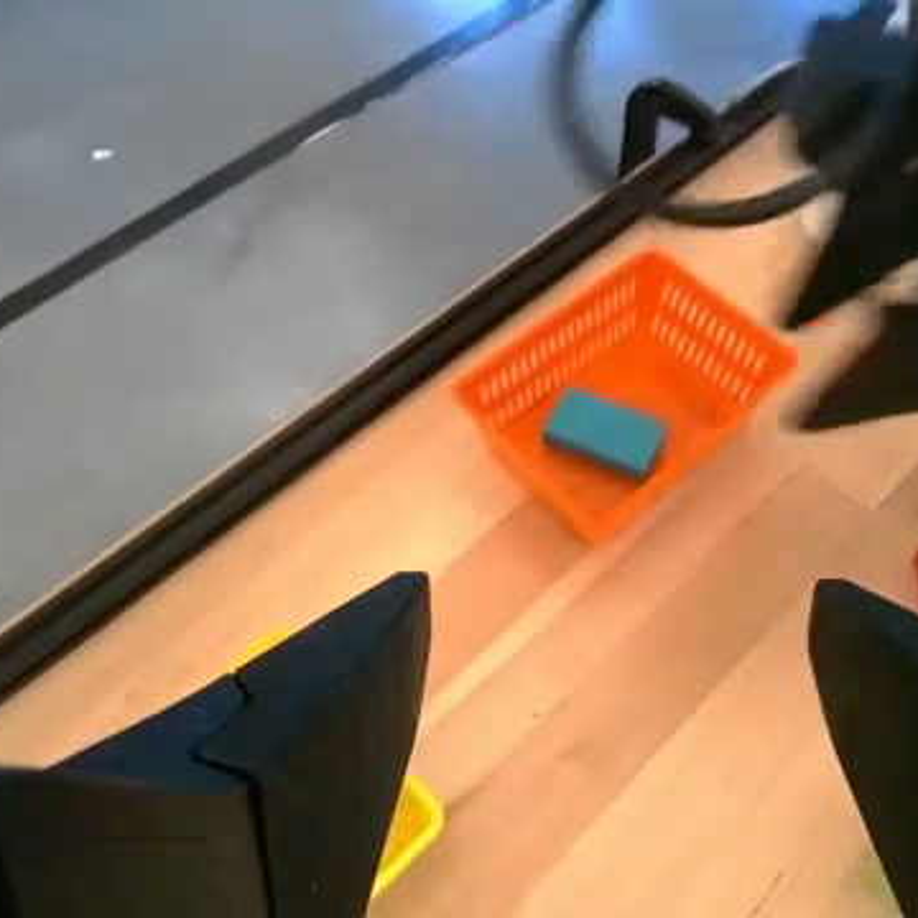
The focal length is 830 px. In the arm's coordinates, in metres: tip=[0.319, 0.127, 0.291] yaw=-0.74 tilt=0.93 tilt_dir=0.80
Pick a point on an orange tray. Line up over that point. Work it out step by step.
Orange tray: pixel (631, 396)
Going straight down, the gripper lands at: (547, 884)
Gap right in the picture ≈ 0.051 m
Gap up in the picture ≈ 0.261 m
Picture right, in the arm's axes = (cos(yaw), sin(yaw)) = (cos(-0.74), sin(-0.74)) = (0.738, -0.674)
Picture up, in the arm's axes = (-sin(yaw), cos(yaw)) = (0.674, 0.738)
Move = gap right × picture right + gap up × picture up = 0.051 × (0.738, -0.674) + 0.261 × (0.674, 0.738) = (0.214, 0.158) m
New position = tip + move = (0.319, 0.127) + (0.214, 0.158) = (0.533, 0.285) m
Length of the move = √(0.214² + 0.158²) = 0.266 m
Already lined up (within 0.02 m)? 0.266 ≥ 0.02, so no
